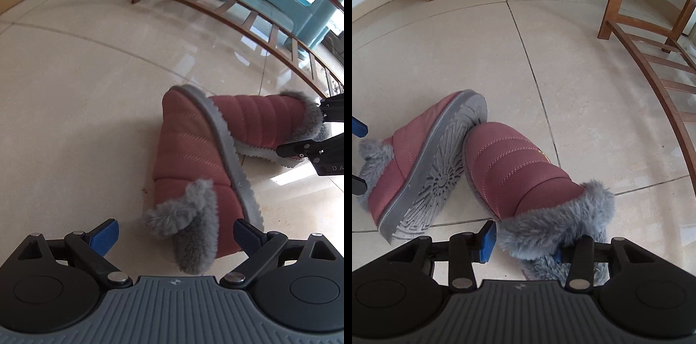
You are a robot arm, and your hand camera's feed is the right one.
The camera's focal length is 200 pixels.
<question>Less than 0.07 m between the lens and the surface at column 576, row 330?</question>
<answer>Yes.</answer>
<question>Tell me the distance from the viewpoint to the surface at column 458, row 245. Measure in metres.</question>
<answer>0.082</answer>
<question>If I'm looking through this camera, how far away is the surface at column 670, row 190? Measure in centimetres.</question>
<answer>26.4</answer>
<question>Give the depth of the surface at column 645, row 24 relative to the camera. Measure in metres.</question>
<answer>0.333</answer>
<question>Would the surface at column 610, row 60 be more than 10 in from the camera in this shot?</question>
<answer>Yes.</answer>
